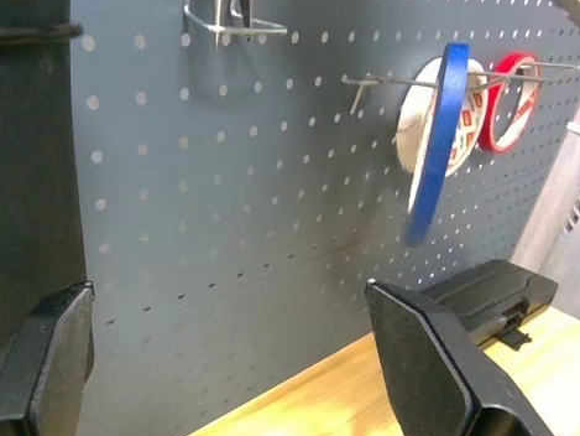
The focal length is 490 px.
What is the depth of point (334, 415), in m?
0.418
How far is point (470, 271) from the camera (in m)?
0.591
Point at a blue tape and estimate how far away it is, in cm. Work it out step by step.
Position in the image: (417, 224)
Edges: (412, 245), (459, 44)
Size in the image = sqrt((459 - 412)^2 + (245 - 44)^2) = 206 px
Actual size: about 12.0 cm
Distance from the camera = focal length * actual size / size in the image = 490 * 12.0 / 206 = 28.5 cm
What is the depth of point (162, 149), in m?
0.253
